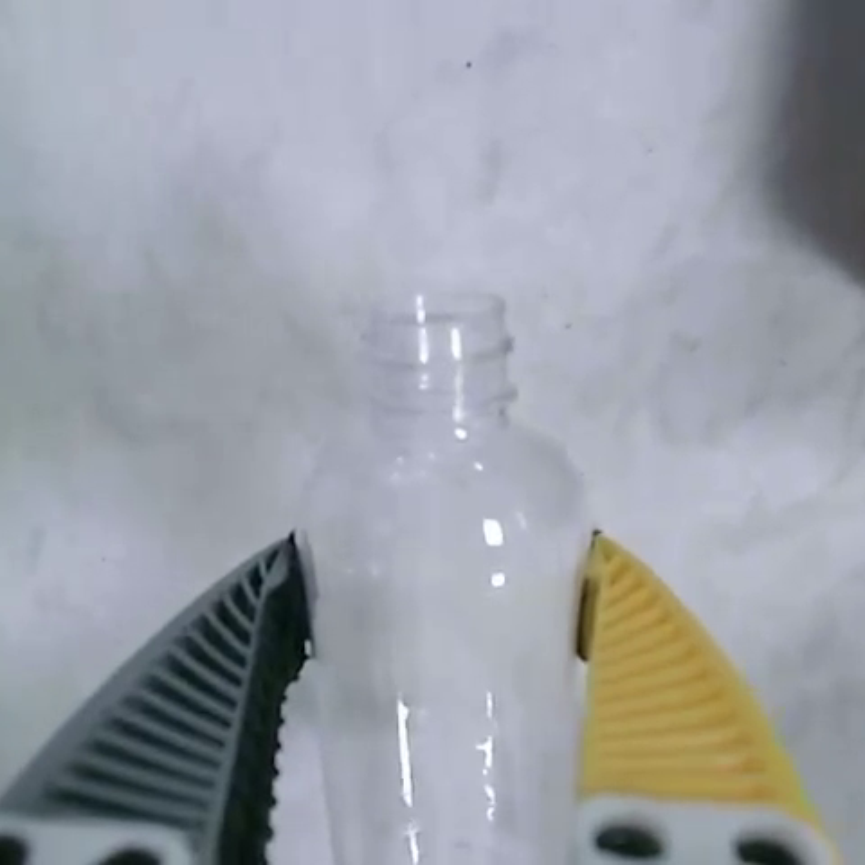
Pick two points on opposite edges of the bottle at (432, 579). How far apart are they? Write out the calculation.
Physical span ~ 3.9 cm
Edges: (314, 579), (577, 579)
Span in the image = 577 - 314 = 263 px
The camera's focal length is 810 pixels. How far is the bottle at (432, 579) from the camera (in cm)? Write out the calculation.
Depth = focal length * physical span / span in the image = 810 * 3.9 / 263 = 12.0 cm
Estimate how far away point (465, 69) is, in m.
0.17
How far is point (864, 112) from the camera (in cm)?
17.0
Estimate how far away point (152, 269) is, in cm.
17.6
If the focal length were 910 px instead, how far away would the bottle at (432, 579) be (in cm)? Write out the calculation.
Depth = focal length * physical span / span in the image = 910 * 3.9 / 263 = 13.5 cm
